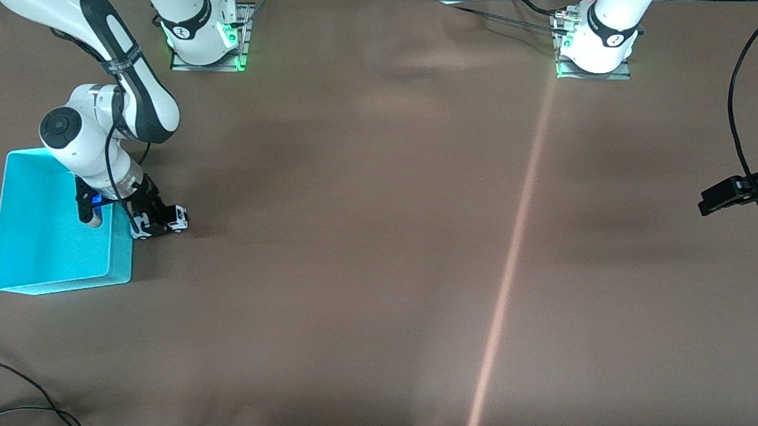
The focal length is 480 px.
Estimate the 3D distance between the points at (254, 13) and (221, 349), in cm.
89.8
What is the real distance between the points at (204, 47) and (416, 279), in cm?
79.9
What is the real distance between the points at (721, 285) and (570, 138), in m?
0.476
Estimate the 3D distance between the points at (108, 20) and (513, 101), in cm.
89.3
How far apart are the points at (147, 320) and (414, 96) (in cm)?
81.7
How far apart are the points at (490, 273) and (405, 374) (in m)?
0.294
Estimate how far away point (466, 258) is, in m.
1.086
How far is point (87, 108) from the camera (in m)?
0.796
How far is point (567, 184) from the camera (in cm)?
114.3
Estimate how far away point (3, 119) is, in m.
1.211
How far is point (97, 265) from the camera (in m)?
1.079
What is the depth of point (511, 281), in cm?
107.0
